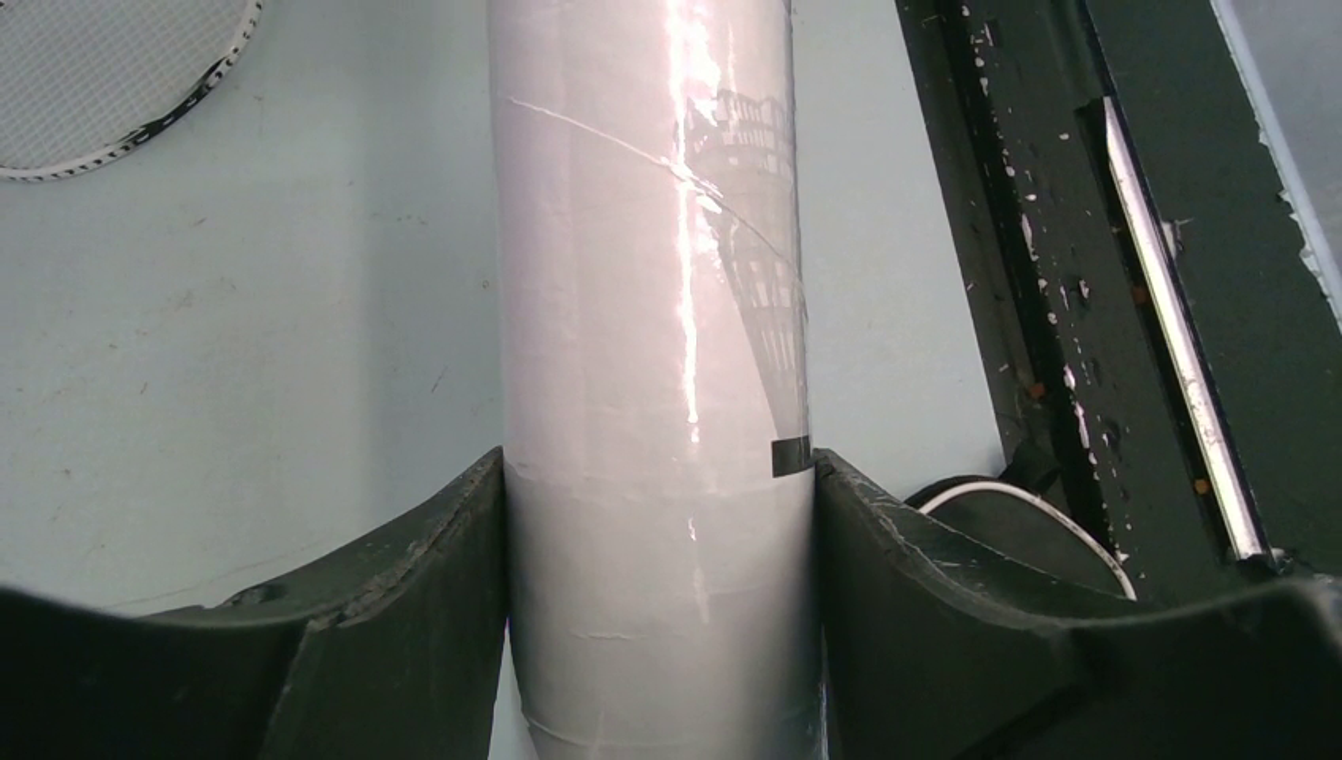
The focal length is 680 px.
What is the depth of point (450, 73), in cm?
41.3
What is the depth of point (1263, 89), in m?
0.34
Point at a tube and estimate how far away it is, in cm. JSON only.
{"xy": [649, 260], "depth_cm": 10.7}
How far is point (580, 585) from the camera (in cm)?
10.9
